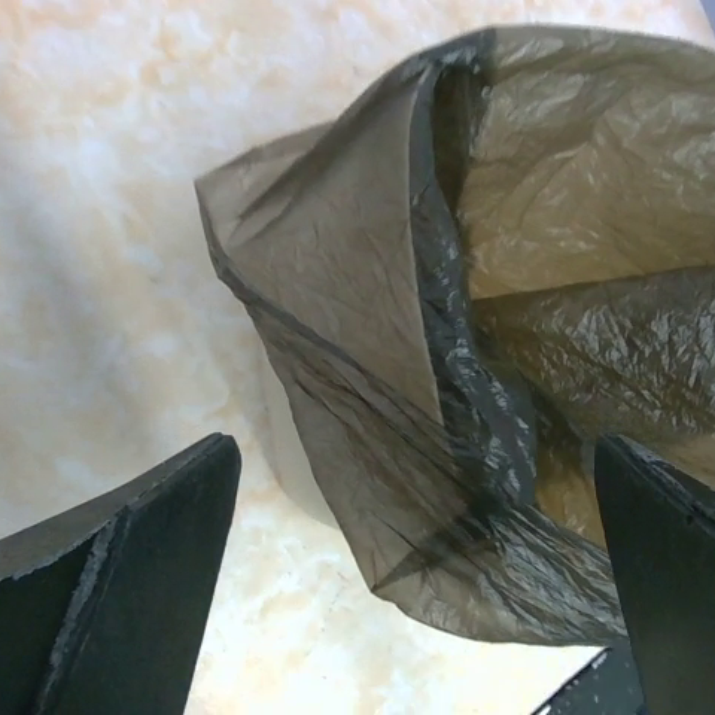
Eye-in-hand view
Left or right: which way must the jaws travel to line up with the trash bag at 532,256?
Options: right | left
right
How far is the trash bag at 532,256 from me, looking through this camera?
Options: 8.0 cm | 3.9 cm | 34.2 cm | 16.5 cm
34.2 cm
